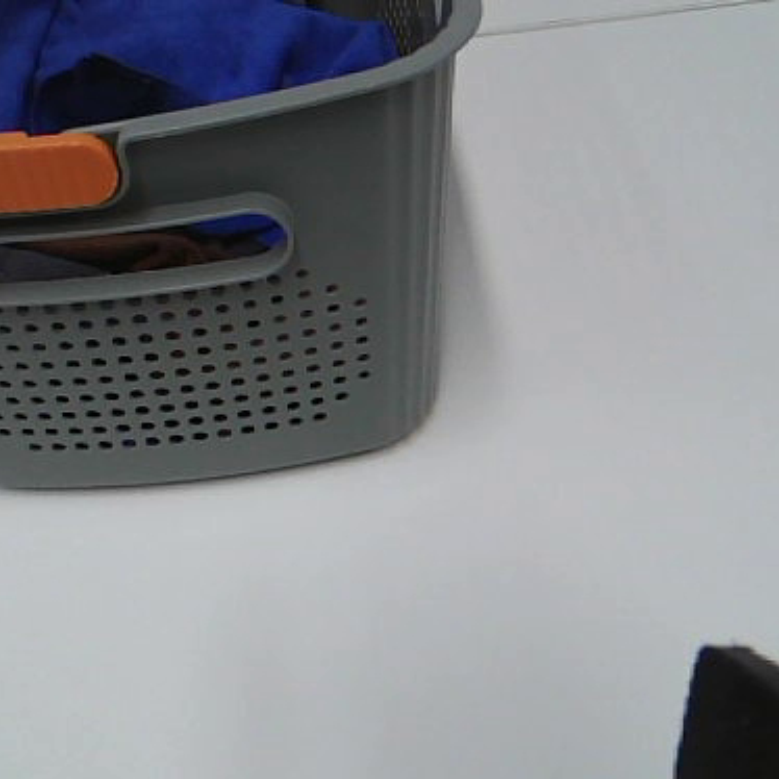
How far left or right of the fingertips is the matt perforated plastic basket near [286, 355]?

Right by 0.7 cm

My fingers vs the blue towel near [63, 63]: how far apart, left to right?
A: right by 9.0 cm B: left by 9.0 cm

B: left by 9.0 cm

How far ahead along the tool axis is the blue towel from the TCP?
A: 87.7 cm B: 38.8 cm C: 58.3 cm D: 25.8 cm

B: 38.8 cm

